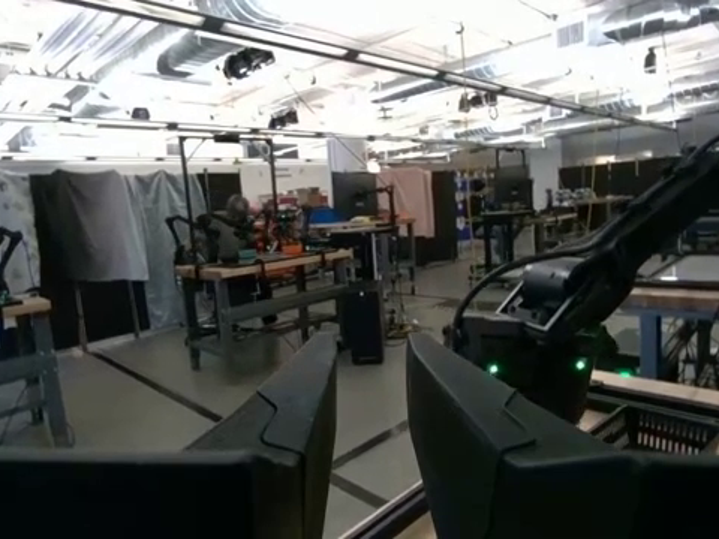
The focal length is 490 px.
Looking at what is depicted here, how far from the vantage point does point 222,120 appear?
556.7cm

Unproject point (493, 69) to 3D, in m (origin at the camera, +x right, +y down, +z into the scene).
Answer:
(1.474, -2.215, 5.454)

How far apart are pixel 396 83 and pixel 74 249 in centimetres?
393.1

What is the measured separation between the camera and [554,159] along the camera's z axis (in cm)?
558.9

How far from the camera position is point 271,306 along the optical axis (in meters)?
3.750

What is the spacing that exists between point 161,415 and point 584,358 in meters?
3.284

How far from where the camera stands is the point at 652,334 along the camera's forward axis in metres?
1.680

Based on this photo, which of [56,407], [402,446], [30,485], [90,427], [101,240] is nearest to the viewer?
[30,485]

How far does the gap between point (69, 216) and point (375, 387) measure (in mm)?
3564

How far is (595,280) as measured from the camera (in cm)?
41.4

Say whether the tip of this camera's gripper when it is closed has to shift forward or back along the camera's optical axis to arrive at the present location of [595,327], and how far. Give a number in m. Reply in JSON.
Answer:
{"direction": "forward", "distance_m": 0.315}

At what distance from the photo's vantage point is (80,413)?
326.1 cm

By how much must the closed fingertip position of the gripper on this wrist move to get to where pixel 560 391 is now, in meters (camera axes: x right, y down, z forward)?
(0.166, 0.083, 0.308)

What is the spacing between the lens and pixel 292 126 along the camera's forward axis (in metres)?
5.642

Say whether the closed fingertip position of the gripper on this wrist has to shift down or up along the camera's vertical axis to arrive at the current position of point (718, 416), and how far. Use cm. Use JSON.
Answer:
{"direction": "down", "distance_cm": 19.2}

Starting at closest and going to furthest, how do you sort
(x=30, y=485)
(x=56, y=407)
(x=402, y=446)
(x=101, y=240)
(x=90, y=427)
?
(x=30, y=485) < (x=402, y=446) < (x=56, y=407) < (x=90, y=427) < (x=101, y=240)

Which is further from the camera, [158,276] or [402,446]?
[158,276]

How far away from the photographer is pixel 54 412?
275.2cm

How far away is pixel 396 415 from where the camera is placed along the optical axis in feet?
9.627

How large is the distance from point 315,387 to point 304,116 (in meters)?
5.889

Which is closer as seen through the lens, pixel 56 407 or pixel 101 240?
pixel 56 407

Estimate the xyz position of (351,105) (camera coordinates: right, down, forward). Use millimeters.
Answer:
(-106, -1912, 5664)

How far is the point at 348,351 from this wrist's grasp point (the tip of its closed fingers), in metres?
4.209

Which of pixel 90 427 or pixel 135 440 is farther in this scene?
pixel 90 427

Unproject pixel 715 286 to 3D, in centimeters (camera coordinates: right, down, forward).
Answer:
(112.0, 5.4, 158.3)

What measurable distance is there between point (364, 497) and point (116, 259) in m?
3.778

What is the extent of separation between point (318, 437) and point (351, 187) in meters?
5.060
